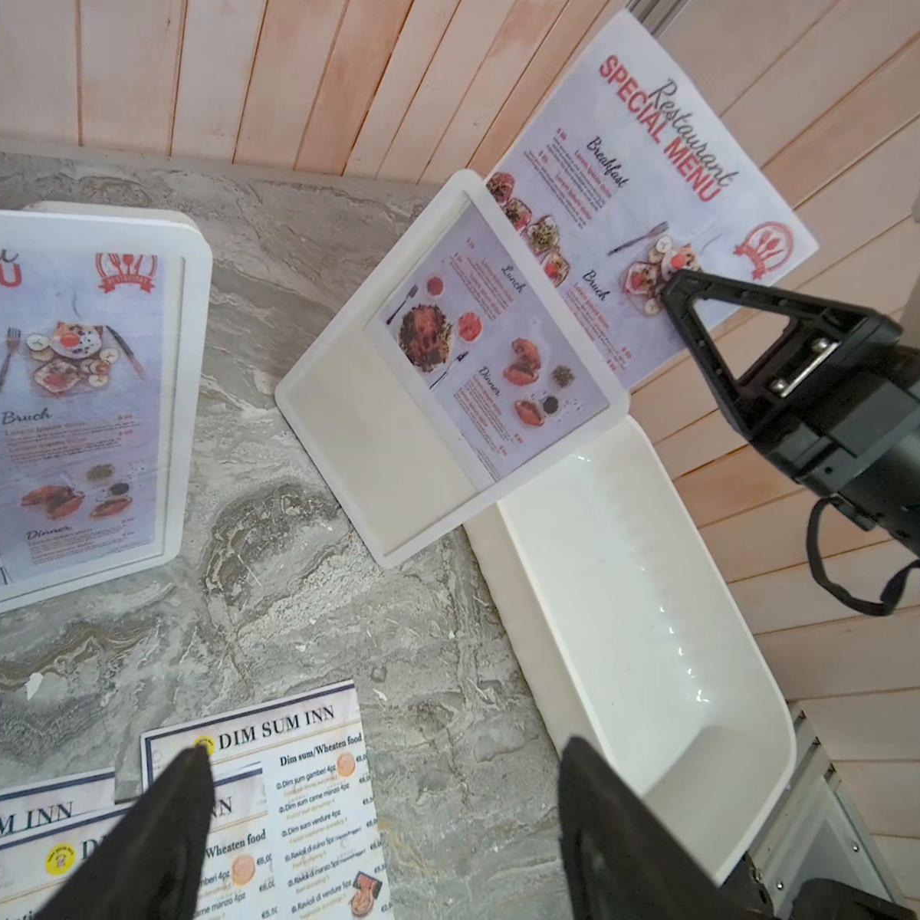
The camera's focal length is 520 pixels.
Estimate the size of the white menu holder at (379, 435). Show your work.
True size ~ 16.0 cm
Opposite edges: (368, 277), (511, 491)
Size in pixels = sqrt((511 - 368)**2 + (491 - 277)**2) = 257 px
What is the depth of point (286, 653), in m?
0.353
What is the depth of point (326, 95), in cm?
50.8
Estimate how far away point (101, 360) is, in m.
0.205
